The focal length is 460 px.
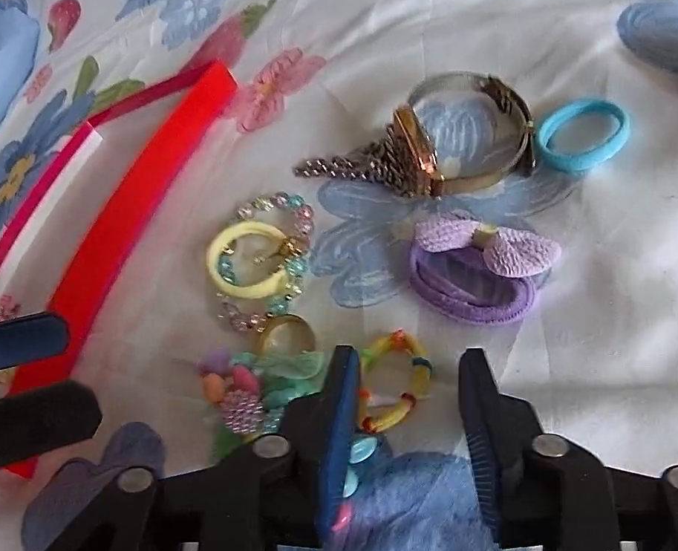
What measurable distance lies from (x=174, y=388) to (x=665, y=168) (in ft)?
0.69

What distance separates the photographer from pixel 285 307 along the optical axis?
0.579 feet

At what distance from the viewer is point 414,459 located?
11.9 centimetres

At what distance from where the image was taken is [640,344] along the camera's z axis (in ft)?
0.36

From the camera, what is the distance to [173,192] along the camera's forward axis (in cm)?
26.4

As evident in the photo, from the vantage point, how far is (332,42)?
0.897 feet

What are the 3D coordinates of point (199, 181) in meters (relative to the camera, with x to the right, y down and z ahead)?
(-0.083, -0.054, 0.258)

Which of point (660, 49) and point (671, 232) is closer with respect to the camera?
point (671, 232)

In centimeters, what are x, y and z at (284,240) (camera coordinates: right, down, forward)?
(-2.4, -1.4, 19.5)

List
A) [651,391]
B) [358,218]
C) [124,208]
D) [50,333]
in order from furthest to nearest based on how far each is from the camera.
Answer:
[124,208] > [358,218] > [50,333] > [651,391]

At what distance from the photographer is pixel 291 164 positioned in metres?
0.23

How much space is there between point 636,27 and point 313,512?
24.0 centimetres

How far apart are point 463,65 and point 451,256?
11.8cm

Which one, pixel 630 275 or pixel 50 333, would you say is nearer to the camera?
pixel 630 275

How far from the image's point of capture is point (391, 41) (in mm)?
241

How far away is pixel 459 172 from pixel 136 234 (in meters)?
0.18

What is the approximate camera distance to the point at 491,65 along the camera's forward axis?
198 mm

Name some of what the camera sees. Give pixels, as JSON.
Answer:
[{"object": "blue hair tie", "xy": [582, 134]}, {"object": "multicoloured bead ring", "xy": [396, 382]}]
